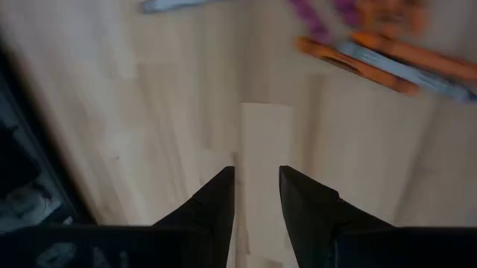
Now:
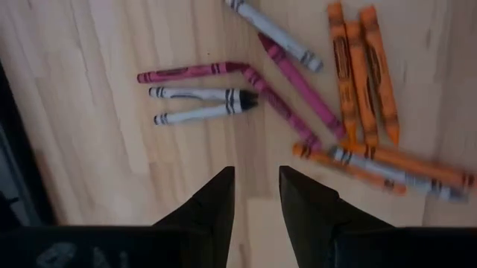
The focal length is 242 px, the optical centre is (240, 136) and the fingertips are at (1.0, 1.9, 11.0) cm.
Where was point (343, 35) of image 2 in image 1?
out of view
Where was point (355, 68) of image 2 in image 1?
out of view
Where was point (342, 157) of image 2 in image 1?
[352, 52]
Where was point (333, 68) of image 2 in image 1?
out of view
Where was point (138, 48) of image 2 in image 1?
out of view
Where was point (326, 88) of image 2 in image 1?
out of view
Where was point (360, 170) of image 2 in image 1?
[370, 68]
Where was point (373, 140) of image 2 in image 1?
[393, 30]
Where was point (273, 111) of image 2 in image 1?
out of view
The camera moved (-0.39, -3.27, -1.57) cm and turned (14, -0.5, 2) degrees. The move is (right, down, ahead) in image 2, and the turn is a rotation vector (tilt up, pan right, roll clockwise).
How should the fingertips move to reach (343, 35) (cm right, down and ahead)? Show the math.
Match in image 1: out of view, so can't triangulate
Depth ≈ 15.0 cm
Right of the camera = (x - centre x) * depth / focal length = (343 - 240) * 15.0 / 242 = 6.4 cm
Down from the camera = (y - centre y) * depth / focal length = (35 - 136) * 15.0 / 242 = -6.3 cm
Offset = (right, down, depth) - fingertips = (6.4, -6.3, 15.0) - (1.0, 1.9, 11.0) = (5.4, -8.2, 4.0) cm
If I closed now, would that point be between the fingertips? no
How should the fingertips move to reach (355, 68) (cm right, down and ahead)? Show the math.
Match in image 1: out of view, so can't triangulate
Depth ≈ 15.3 cm
Right of the camera ≈ 7.4 cm
Down from the camera ≈ -4.4 cm
Offset = (right, down, depth) - fingertips = (7.4, -4.4, 15.3) - (1.0, 1.9, 11.0) = (6.4, -6.3, 4.3) cm
If I closed now, would that point be between the fingertips? no
